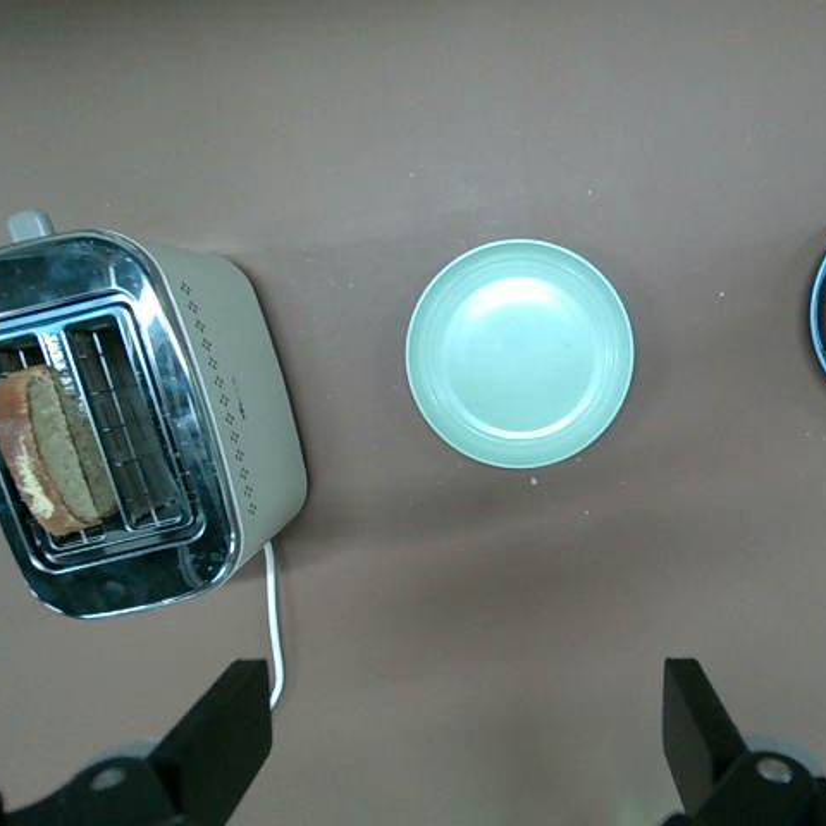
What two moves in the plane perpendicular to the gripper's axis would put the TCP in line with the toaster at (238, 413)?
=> The offset is 18.7 cm left and 3.9 cm up.
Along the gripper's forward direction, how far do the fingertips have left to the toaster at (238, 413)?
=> I'd say 31.9 cm.
